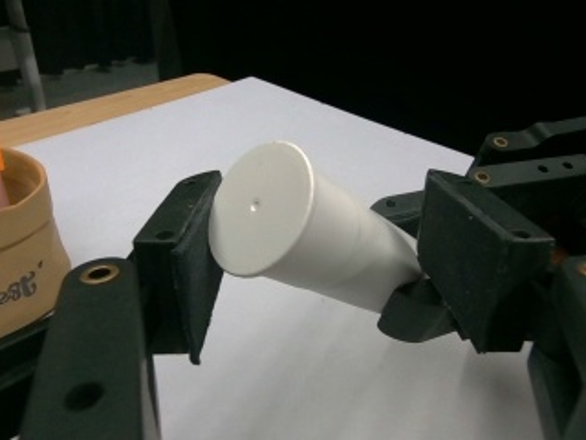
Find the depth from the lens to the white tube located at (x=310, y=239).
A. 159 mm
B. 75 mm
B. 75 mm
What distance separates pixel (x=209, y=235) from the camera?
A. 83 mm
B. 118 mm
A. 83 mm
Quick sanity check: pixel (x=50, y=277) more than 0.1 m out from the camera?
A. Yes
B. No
A. Yes
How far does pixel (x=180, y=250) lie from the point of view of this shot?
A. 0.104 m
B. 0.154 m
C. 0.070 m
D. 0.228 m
C. 0.070 m
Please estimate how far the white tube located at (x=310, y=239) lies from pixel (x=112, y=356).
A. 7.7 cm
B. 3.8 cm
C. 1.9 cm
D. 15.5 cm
B. 3.8 cm
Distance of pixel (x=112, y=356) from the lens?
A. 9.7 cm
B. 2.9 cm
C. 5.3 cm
C. 5.3 cm
